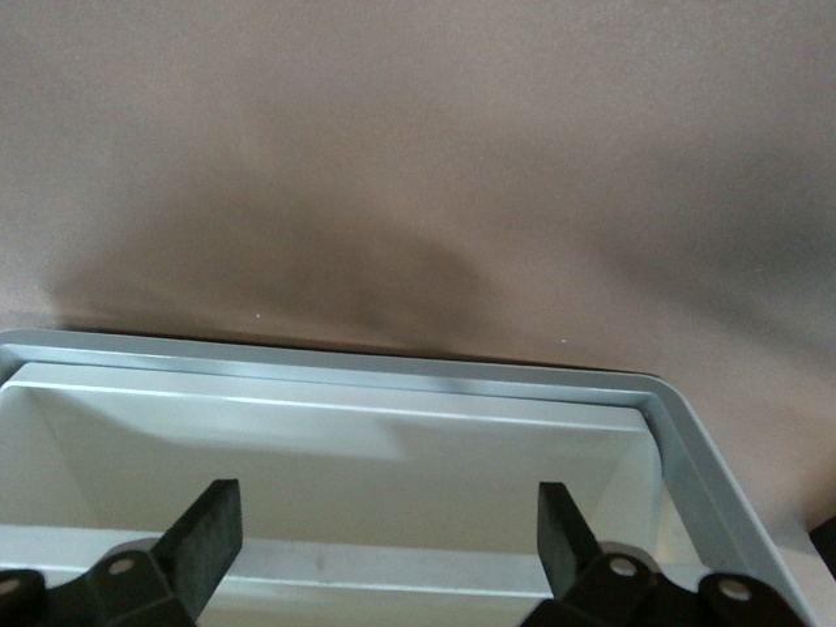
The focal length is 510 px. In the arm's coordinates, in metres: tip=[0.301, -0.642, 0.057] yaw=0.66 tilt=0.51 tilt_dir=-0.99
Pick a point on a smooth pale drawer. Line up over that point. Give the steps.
Smooth pale drawer: at (391, 456)
Where the gripper would land: (390, 510)
Error right in the picture ~ -0.004 m
Error up in the picture ~ -0.022 m (as if seen from straight overhead; perspective puts the point's pixel above the landing spot)
Picture right, in the arm's axes = (cos(yaw), sin(yaw)) = (cos(0.66), sin(0.66)) = (0.790, 0.613)
Picture up, in the arm's axes = (-sin(yaw), cos(yaw)) = (-0.613, 0.790)
Move = error right * picture right + error up * picture up = -0.004 * (0.790, 0.613) + (-0.022) * (-0.613, 0.790) = (0.010, -0.020) m
Target = tip + move = (0.301, -0.642) + (0.010, -0.020) = (0.311, -0.662) m
Length of the move = sqrt(0.010**2 + (-0.020)**2) = 0.022 m
Lined up already (within 0.02 m)? 0.022 >= 0.02, so no
